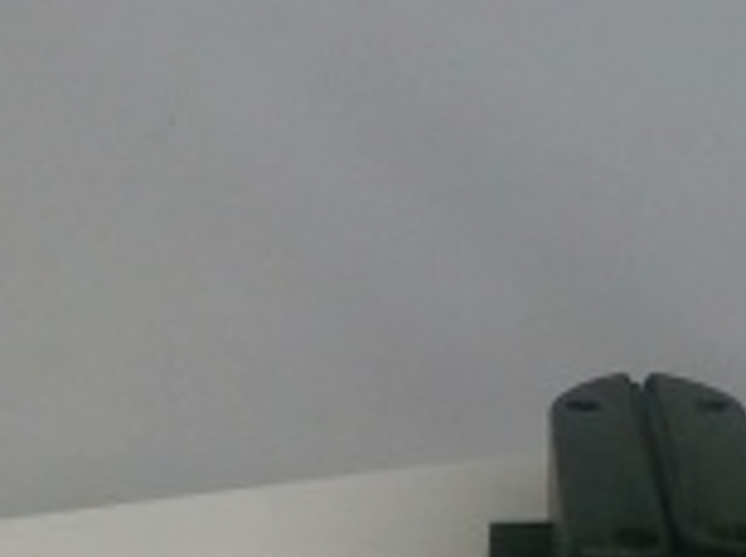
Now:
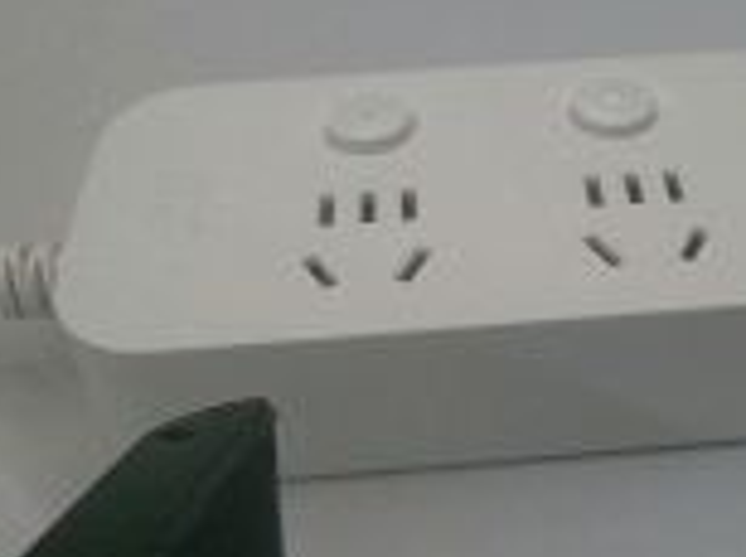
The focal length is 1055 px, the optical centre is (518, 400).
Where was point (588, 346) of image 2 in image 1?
out of view
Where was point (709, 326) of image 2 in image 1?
out of view
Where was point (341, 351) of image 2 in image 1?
out of view
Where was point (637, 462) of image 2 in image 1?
out of view
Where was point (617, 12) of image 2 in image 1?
[604, 84]
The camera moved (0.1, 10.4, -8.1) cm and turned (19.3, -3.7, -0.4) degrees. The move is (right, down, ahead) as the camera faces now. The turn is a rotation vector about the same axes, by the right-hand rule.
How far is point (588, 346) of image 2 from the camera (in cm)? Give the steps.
Same point in image 1: out of view, so can't triangulate
Depth ≈ 14.8 cm
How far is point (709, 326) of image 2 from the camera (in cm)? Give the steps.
Same point in image 1: out of view, so can't triangulate
Depth ≈ 14.8 cm
